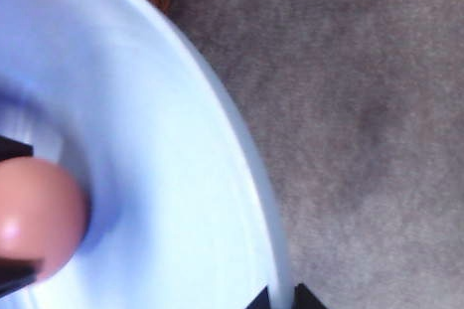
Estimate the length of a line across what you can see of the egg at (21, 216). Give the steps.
Actual size ≈ 4.1 cm
Endpoints: (14, 263), (32, 157)
Size in the image = √((32 − 14)² + (263 − 157)²) = 108 px
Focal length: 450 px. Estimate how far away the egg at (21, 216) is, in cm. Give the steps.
Depth = focal length × actual size ÷ size in the image = 450 × 4.1 ÷ 108 = 17.1 cm
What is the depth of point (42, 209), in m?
0.167
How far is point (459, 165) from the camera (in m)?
0.194
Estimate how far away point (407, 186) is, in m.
0.207
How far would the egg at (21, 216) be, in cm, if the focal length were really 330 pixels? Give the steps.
Depth = focal length × actual size ÷ size in the image = 330 × 4.1 ÷ 108 = 12.5 cm
